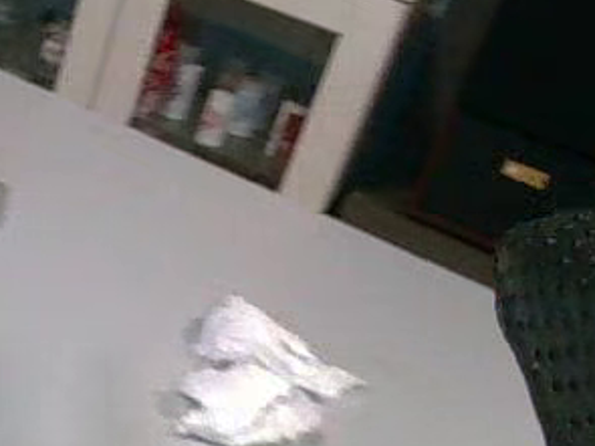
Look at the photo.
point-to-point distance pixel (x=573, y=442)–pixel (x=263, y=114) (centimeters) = 103
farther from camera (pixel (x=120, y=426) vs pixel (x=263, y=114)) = pixel (x=263, y=114)
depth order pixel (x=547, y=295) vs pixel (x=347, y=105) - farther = pixel (x=347, y=105)
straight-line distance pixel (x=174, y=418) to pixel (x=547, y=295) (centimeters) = 28
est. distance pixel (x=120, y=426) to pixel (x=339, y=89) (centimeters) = 73
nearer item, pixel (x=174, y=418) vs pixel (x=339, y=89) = pixel (x=174, y=418)
